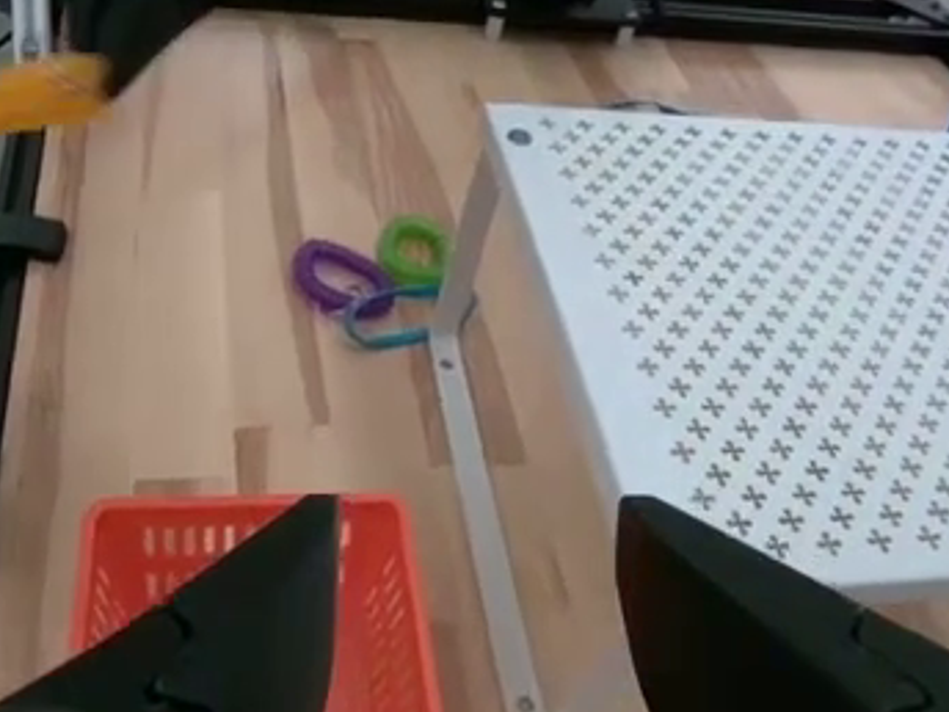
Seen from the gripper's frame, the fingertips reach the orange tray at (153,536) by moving 3.8 in left, 4.3 in down and 7.2 in forward.
